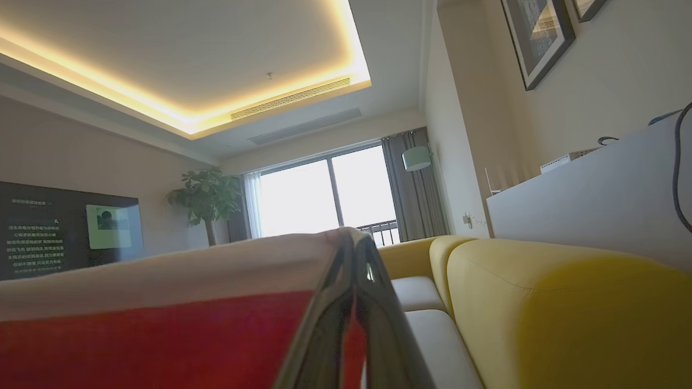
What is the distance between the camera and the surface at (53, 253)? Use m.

2.05 meters

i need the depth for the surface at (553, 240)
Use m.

0.94 meters

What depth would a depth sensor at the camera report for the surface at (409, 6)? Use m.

2.26 meters

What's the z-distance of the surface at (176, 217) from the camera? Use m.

3.43 meters

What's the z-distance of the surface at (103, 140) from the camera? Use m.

2.80 meters

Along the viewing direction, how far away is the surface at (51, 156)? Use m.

2.32 meters

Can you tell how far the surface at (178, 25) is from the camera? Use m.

2.27 meters

